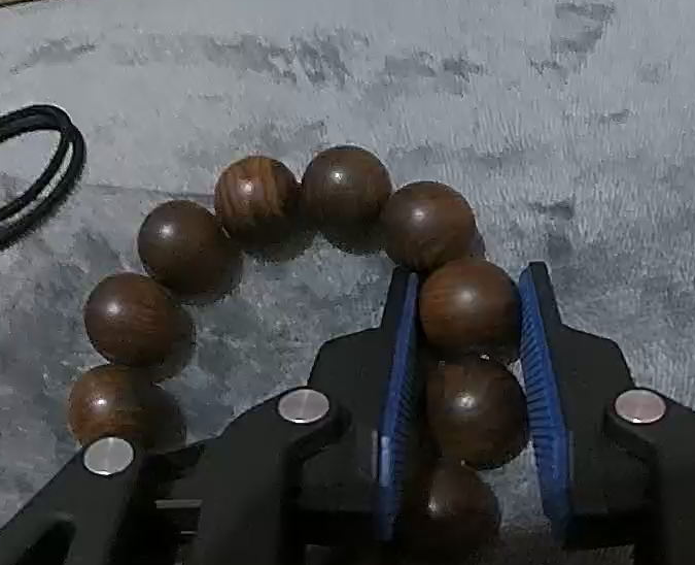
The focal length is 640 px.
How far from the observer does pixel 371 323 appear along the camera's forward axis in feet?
0.425

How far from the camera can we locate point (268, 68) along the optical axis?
0.550 feet

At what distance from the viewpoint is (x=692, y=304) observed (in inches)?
4.58

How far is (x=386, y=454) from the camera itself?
0.258 feet

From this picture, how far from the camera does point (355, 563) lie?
0.094m

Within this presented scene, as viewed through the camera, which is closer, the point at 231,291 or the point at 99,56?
the point at 231,291

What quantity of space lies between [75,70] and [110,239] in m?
0.069

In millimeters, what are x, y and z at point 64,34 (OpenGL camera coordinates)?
(-100, 77, -190)

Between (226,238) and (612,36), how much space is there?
116mm

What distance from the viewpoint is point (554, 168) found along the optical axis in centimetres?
13.8

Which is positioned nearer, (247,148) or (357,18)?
(247,148)

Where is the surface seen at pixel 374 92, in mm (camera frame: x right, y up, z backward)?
(6, 49, -159)

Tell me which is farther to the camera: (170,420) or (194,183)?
(194,183)

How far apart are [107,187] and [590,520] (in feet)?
0.435

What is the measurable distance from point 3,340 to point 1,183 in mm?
48

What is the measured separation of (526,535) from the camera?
0.104 metres

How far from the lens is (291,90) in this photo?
16.3 centimetres
